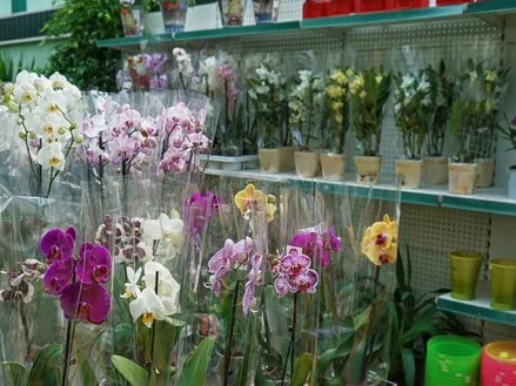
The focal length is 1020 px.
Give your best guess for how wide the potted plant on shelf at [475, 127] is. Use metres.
0.15 m.
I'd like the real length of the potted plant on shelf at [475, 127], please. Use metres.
0.45 m.
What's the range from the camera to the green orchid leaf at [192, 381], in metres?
1.90 m.
